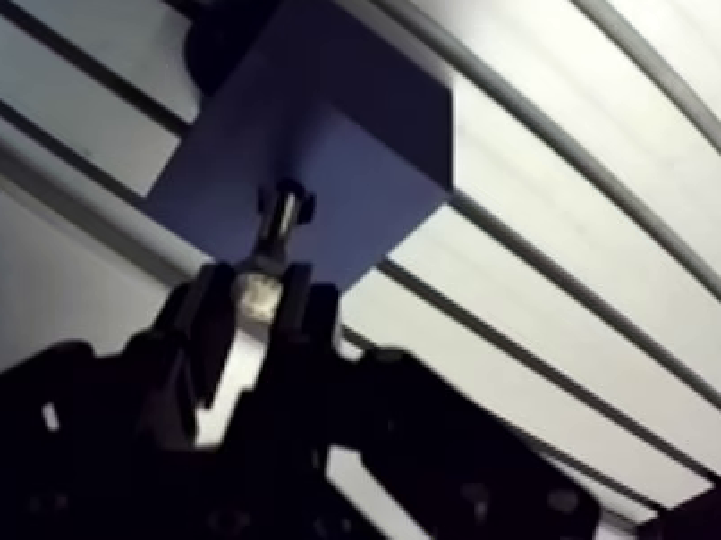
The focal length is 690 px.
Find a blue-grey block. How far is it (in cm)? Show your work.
Location: (328, 111)
Endpoints: (203, 105), (449, 171)
Size in pixels = √((449 − 203)² + (171 − 105)²) = 255 px
Actual size ≈ 7.8 cm
Depth = focal length × actual size ÷ size in pixels = 690 × 7.8 ÷ 255 = 21.1 cm
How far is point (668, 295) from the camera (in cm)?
31.6
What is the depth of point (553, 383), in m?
0.363
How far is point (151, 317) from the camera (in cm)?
33.8
